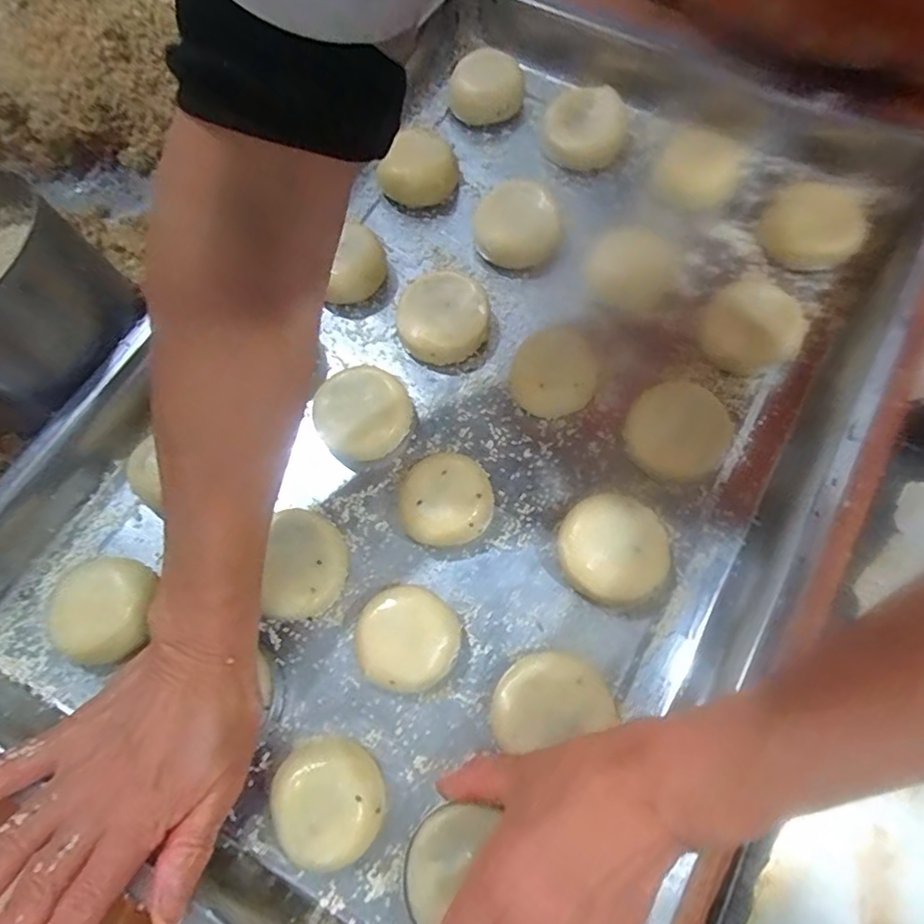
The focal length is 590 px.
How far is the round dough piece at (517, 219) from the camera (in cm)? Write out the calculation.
Edges: (517, 178), (517, 271)
Physical size ≈ 6.5 cm
Size in the image = 271 - 178 = 93 px
Depth = focal length * physical size / size in the image = 590 * 6.5 / 93 = 41.2 cm
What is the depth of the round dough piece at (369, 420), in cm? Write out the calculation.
Edges: (311, 414), (414, 414)
Physical size ≈ 6.4 cm
Size in the image = 414 - 311 = 103 px
Depth = focal length * physical size / size in the image = 590 * 6.4 / 103 = 36.7 cm
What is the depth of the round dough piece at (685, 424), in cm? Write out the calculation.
Edges: (622, 430), (734, 430)
Physical size ≈ 6.8 cm
Size in the image = 734 - 622 = 112 px
Depth = focal length * physical size / size in the image = 590 * 6.8 / 112 = 35.8 cm
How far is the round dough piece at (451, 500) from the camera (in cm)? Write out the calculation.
Edges: (397, 500), (494, 500)
Physical size ≈ 5.7 cm
Size in the image = 494 - 397 = 97 px
Depth = focal length * physical size / size in the image = 590 * 5.7 / 97 = 34.7 cm
